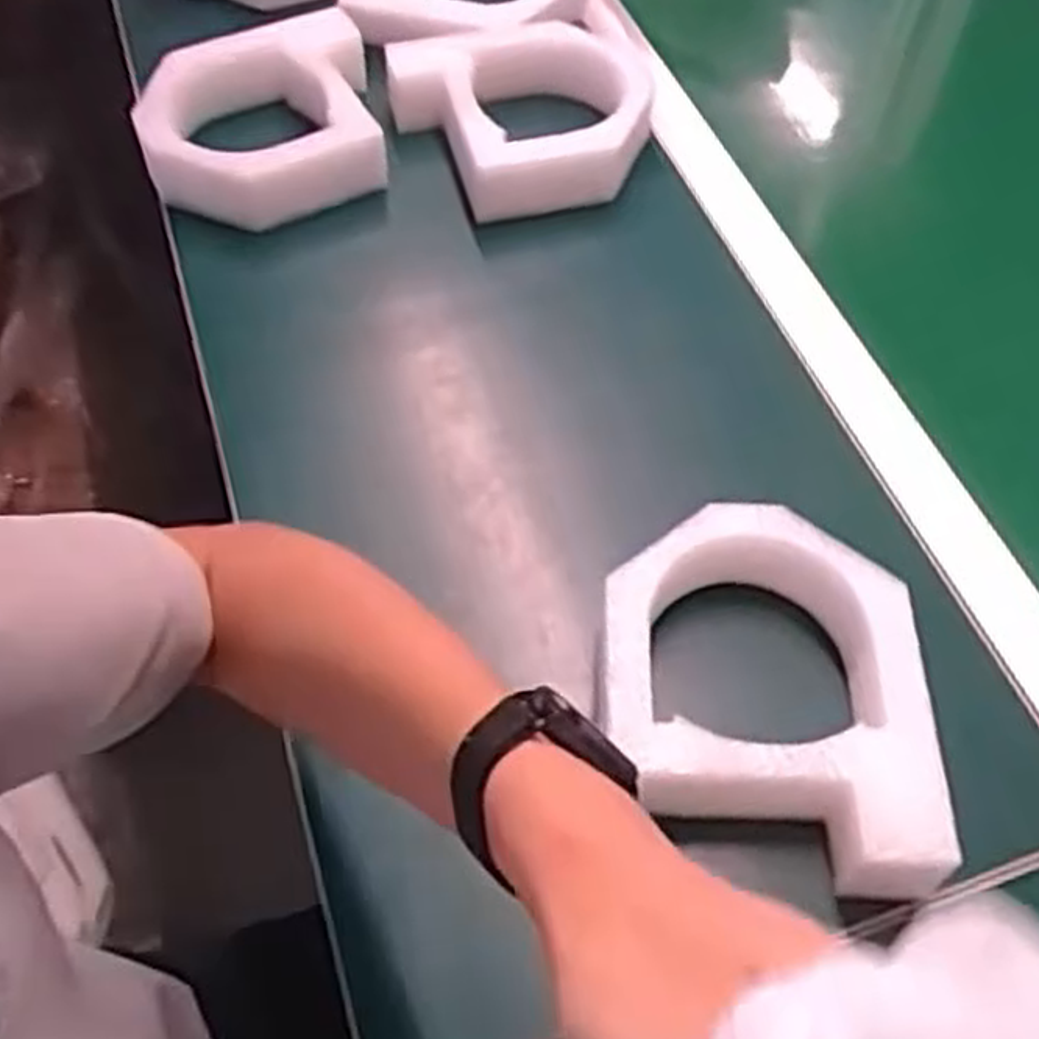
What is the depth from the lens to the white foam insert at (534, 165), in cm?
80.6
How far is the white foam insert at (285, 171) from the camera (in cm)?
79.4
